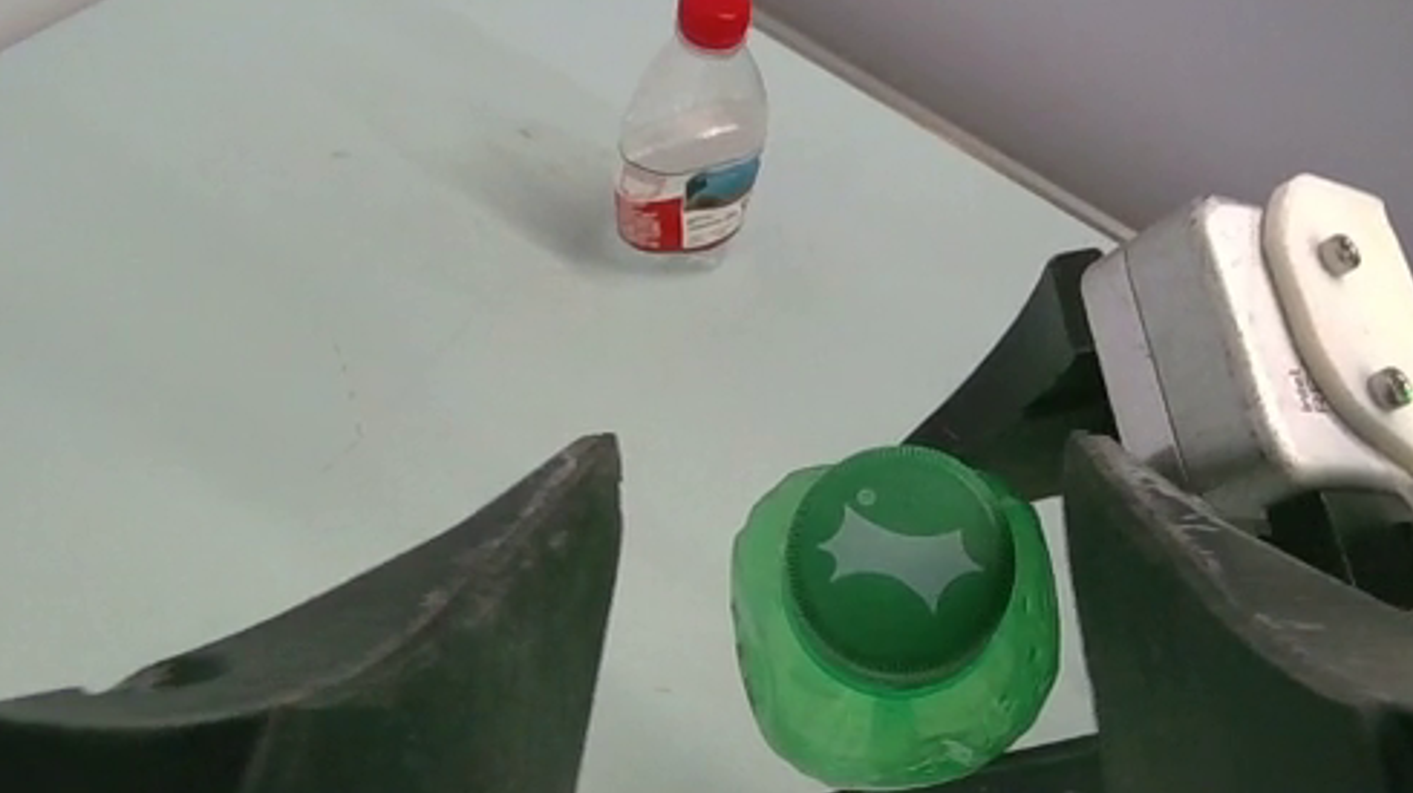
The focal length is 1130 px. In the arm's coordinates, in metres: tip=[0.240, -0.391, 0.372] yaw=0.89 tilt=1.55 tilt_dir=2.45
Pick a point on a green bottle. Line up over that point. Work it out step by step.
Green bottle: at (892, 586)
Where the gripper would land: (837, 470)
Gap right in the image ≈ 0.008 m
Gap up in the image ≈ -0.016 m
Image right, in the arm's axes = (cos(yaw), sin(yaw)) = (cos(0.89), sin(0.89)) = (0.629, 0.777)
Image up, in the arm's axes = (-sin(yaw), cos(yaw)) = (-0.777, 0.629)
Move = gap right × image right + gap up × image up = 0.008 × (0.629, 0.777) + (-0.016) × (-0.777, 0.629) = (0.017, -0.004) m
Target = tip + move = (0.240, -0.391) + (0.017, -0.004) = (0.257, -0.395) m
Length of the move = √(0.017² + (-0.004)²) = 0.017 m
Already lined up (within 0.02 m)? 0.017 < 0.02, so yes
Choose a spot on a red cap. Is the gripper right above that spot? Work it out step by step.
Red cap: at (713, 4)
Where the gripper would land: (837, 470)
Gap right in the image ≈ -0.020 m
Gap up in the image ≈ 0.333 m
Image right, in the arm's axes = (cos(yaw), sin(yaw)) = (cos(0.89), sin(0.89)) = (0.629, 0.777)
Image up, in the arm's axes = (-sin(yaw), cos(yaw)) = (-0.777, 0.629)
Move = gap right × image right + gap up × image up = -0.020 × (0.629, 0.777) + 0.333 × (-0.777, 0.629) = (-0.271, 0.194) m
Target = tip + move = (0.240, -0.391) + (-0.271, 0.194) = (-0.031, -0.197) m
Length of the move = √((-0.271)² + 0.194²) = 0.333 m
Lined up (within 0.02 m)? 0.333 ≥ 0.02, so no
